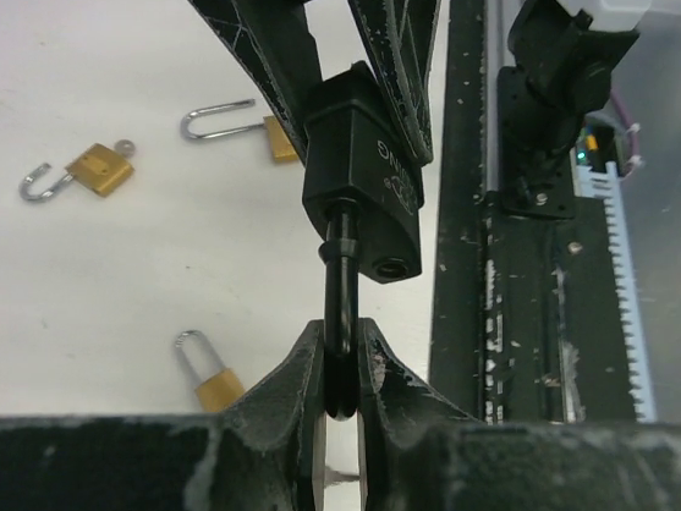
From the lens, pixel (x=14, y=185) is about 445 mm away.
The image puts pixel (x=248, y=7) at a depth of 139 mm.
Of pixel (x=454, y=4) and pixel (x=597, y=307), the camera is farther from pixel (x=454, y=4).
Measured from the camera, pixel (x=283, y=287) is 399 mm away.
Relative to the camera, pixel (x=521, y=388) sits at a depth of 359 mm.
